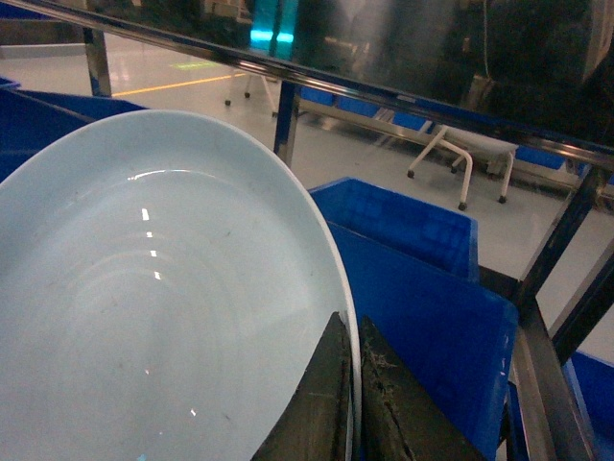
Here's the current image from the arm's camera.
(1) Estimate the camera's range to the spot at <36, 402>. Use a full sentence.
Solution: The picture puts the spot at <36, 402> at a depth of 12.9 cm.
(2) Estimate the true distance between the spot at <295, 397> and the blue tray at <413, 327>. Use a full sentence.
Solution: Going straight from the spot at <295, 397> to the blue tray at <413, 327> covers 46.2 cm.
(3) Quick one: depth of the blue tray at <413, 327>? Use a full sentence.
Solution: Looking through the camera, the blue tray at <413, 327> is about 50.5 cm away.
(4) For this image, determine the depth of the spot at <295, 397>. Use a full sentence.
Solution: From where the picture was taken, the spot at <295, 397> is about 7.1 cm away.
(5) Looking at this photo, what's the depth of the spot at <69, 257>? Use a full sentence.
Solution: The range from the camera to the spot at <69, 257> is 14.8 cm.
